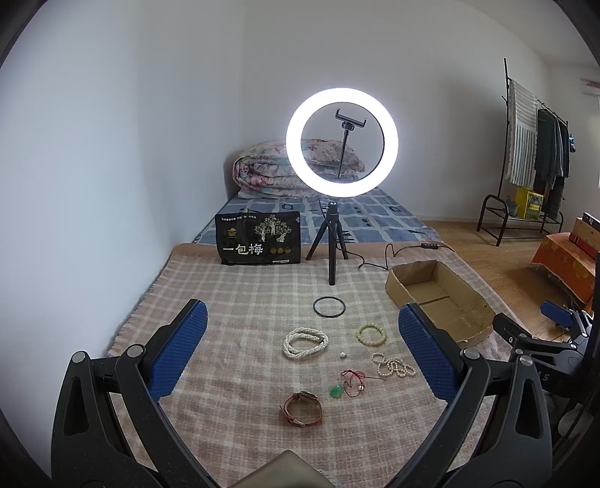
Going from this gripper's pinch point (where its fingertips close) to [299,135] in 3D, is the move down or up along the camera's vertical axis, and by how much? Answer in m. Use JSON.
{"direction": "up", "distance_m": 0.255}

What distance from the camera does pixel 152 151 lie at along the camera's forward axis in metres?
0.512

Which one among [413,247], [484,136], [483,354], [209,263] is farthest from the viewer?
[484,136]

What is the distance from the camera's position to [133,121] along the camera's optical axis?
39.8 cm

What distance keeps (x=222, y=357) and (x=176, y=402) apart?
12.5 centimetres

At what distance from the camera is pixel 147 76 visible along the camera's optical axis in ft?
1.309

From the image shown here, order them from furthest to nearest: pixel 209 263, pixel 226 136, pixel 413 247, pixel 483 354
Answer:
1. pixel 226 136
2. pixel 413 247
3. pixel 209 263
4. pixel 483 354

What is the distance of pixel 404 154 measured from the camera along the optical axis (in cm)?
167.3

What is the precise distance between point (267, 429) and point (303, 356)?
5.97 inches

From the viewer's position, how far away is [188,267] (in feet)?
2.008

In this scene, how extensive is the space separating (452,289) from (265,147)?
110.5cm

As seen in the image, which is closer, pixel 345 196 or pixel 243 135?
pixel 345 196

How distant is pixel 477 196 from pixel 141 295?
2600mm

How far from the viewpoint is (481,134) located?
5.003 feet

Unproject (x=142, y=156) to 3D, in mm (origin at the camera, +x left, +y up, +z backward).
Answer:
(406, 207, -468)

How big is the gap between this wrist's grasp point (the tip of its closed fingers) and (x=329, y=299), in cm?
40.7

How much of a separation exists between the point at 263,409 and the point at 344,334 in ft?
0.700

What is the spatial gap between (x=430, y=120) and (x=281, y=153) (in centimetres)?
133.6

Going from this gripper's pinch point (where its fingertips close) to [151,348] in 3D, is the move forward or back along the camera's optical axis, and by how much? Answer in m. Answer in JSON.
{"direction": "back", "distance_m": 0.063}

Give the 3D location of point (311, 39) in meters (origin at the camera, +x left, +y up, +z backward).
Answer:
(-0.086, 1.493, -1.273)

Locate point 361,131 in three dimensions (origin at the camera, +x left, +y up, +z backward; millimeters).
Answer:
(-466, 805, -1606)

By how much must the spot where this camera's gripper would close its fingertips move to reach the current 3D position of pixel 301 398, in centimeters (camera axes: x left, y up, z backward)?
(-0.1, -20.5, -15.5)

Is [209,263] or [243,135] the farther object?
[243,135]

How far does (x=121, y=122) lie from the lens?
14.07 inches

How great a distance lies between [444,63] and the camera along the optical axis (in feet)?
4.172

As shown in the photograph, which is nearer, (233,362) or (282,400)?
(282,400)

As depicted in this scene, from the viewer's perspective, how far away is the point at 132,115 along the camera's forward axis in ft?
1.274
